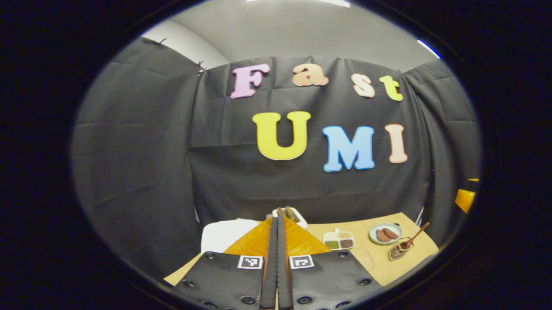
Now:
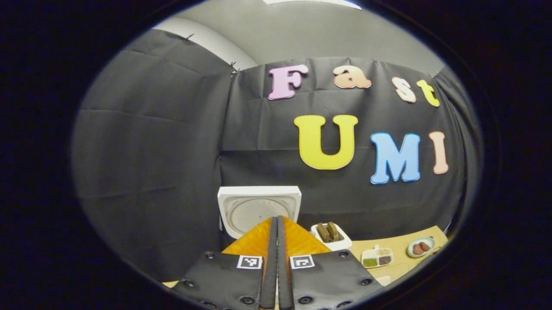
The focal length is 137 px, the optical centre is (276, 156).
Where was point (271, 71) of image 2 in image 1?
[234, 71]
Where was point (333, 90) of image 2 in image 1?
[290, 88]
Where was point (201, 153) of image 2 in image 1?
[173, 152]
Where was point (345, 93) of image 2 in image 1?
[301, 90]
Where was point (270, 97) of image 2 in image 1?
[232, 96]
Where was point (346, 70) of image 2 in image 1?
[305, 69]
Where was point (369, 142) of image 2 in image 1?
[321, 135]
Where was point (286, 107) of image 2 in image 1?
[246, 105]
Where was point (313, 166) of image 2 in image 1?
[270, 158]
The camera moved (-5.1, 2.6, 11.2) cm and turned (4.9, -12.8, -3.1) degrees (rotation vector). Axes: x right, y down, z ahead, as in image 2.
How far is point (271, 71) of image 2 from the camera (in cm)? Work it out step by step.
Match in image 1: (234, 71)
Lens distortion: too large to triangulate
Depth ~ 91.1 cm
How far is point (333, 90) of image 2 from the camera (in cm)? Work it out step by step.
Match in image 1: (290, 88)
Lens distortion: too large to triangulate
Depth ~ 73.3 cm
